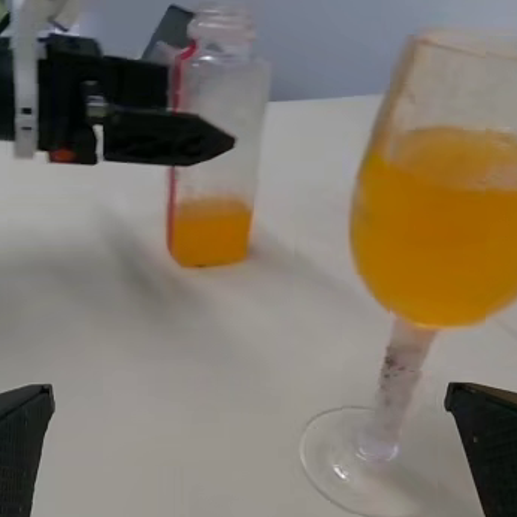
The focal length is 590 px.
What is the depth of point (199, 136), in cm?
33.1
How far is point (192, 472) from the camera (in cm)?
25.8
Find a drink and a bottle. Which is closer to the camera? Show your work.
Drink: at (459, 218), depth ≈ 17.5 cm
Bottle: at (220, 81), depth ≈ 34.8 cm
Depths: 17.5 < 34.8
Closer to the camera: drink
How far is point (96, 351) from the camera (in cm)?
32.3
